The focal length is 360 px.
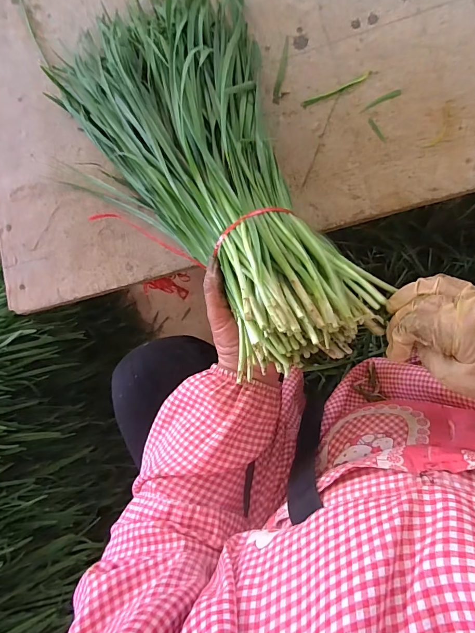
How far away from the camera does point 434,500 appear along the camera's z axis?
7.13 inches

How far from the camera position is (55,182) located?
0.484 metres

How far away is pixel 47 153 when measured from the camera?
49.2cm

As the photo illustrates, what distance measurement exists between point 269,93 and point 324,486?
1.384ft

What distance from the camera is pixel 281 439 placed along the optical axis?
37.8 cm

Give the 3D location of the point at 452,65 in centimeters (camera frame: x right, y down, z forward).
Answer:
(23.1, -26.5, 38.6)

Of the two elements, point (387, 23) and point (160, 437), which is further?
point (387, 23)

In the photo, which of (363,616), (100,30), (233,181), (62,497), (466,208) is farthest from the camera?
(466,208)

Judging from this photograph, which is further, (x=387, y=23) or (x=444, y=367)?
(x=387, y=23)

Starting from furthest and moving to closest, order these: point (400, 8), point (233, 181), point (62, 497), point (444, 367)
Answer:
point (62, 497) → point (400, 8) → point (233, 181) → point (444, 367)

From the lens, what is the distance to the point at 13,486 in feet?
1.696

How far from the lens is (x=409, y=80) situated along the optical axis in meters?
0.395

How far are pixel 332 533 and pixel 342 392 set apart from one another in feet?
0.897

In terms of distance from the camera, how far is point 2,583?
449mm

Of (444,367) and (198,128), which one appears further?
(198,128)

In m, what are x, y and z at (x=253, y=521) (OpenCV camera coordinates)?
(0.017, 0.196, 0.333)

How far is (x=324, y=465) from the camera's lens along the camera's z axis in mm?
331

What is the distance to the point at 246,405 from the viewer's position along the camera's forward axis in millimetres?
316

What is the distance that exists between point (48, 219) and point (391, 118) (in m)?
0.422

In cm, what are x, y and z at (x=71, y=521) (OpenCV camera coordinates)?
(-24.1, 30.2, 53.4)

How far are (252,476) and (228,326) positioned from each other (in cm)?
15.4

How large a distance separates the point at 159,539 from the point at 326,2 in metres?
0.579

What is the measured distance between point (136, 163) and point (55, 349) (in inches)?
14.35
